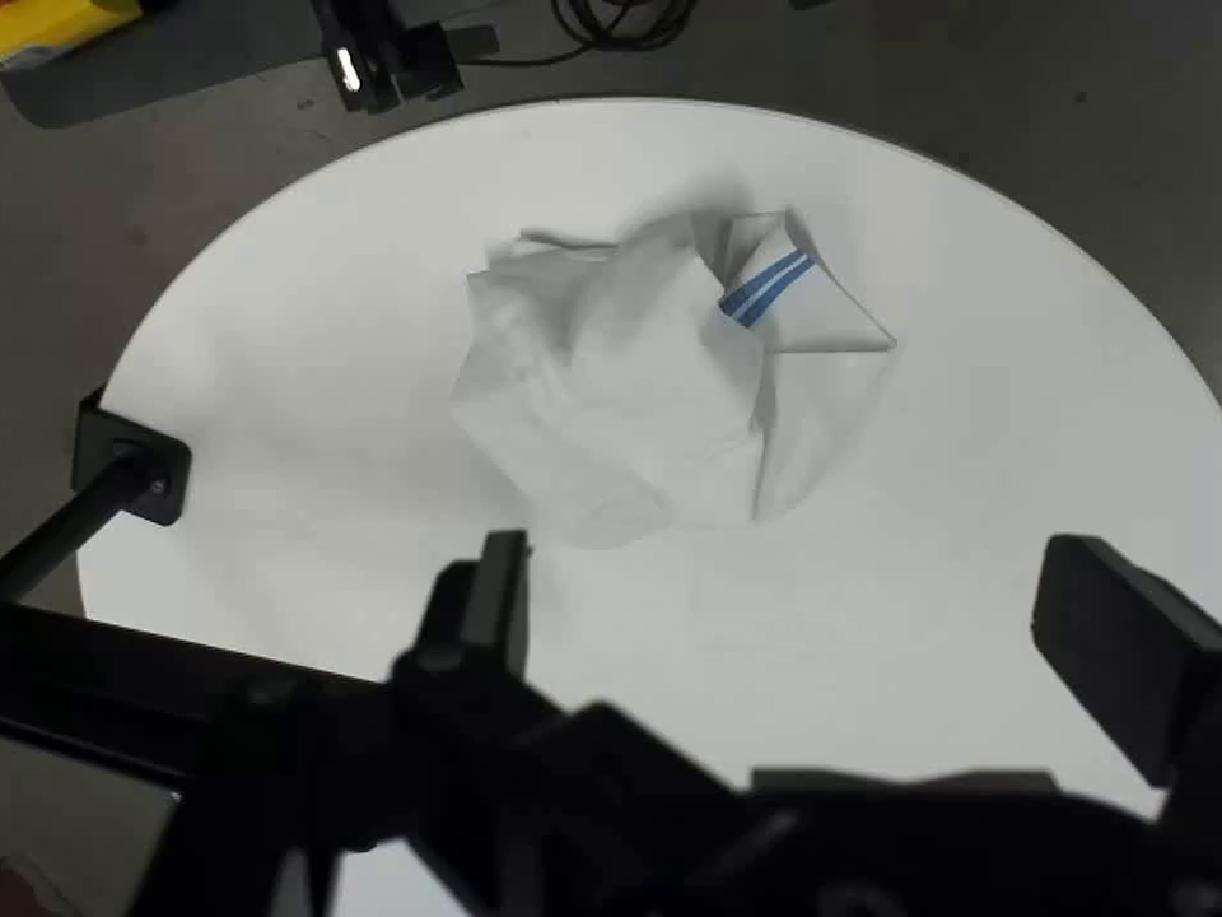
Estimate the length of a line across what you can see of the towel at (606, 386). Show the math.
Real size: about 27.4 cm
Edge pixels: (451, 408), (891, 347)
Size in pixels = sqrt((891 - 451)^2 + (408 - 347)^2) = 444 px
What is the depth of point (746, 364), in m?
0.510
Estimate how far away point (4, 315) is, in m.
1.558
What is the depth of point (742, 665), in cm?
71.9
